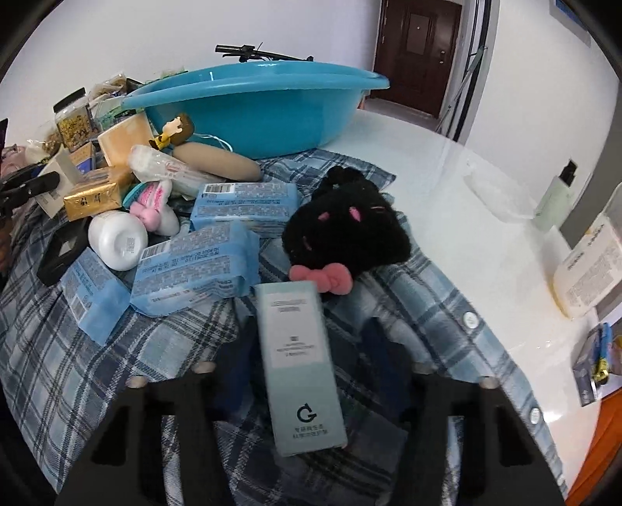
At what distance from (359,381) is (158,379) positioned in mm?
106

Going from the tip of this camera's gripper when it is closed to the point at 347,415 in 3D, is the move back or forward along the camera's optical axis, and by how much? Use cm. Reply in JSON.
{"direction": "back", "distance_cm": 2.9}

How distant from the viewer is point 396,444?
8.8 centimetres

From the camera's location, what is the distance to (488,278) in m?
0.160

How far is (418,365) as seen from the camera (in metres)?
0.077

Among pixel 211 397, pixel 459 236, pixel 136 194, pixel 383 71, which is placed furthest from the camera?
pixel 383 71

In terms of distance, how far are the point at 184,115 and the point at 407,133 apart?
35.4 cm

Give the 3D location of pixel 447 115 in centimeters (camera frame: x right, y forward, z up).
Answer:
(187.2, 241.1, 197.0)

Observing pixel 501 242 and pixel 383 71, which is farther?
pixel 383 71

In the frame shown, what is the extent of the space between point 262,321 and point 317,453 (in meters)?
0.071

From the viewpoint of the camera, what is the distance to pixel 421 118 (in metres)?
2.879

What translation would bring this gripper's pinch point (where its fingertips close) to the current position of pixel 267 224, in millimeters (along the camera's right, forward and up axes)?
(-29, 26, 60)

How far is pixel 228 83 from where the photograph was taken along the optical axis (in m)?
0.127

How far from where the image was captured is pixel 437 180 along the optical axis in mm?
249

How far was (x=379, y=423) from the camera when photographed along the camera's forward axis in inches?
3.80

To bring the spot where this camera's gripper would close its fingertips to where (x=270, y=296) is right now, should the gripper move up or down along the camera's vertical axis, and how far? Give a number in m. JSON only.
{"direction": "up", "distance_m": 0.020}

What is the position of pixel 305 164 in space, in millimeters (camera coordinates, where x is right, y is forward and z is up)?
(-4, 235, 99)

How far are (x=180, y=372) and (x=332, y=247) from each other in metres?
0.103

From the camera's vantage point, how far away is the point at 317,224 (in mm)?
124

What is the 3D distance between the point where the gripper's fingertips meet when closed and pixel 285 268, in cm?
4.2

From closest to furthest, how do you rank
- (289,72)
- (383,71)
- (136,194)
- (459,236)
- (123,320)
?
(123,320) < (136,194) < (459,236) < (289,72) < (383,71)

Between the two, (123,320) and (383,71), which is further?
(383,71)

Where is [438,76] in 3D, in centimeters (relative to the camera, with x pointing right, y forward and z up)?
(196.9, 243.4, 281.7)

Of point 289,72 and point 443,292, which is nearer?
point 443,292

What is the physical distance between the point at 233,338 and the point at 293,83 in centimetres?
17.0

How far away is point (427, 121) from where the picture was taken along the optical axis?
9.336 ft

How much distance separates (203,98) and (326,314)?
18.8 centimetres
